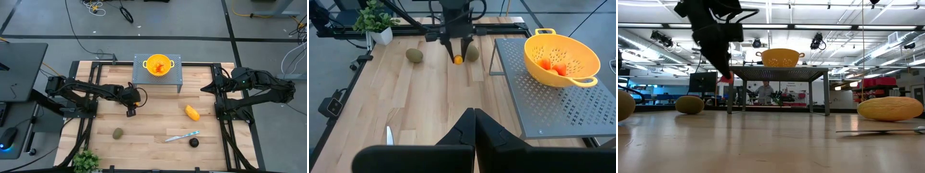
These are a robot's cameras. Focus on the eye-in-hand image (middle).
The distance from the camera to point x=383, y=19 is 64 cm.
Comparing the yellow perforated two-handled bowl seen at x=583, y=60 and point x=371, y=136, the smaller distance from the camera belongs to the yellow perforated two-handled bowl seen at x=583, y=60.
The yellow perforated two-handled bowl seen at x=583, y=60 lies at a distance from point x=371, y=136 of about 58 cm.
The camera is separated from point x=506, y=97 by 54 cm.
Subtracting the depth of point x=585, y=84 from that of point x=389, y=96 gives 26 cm.
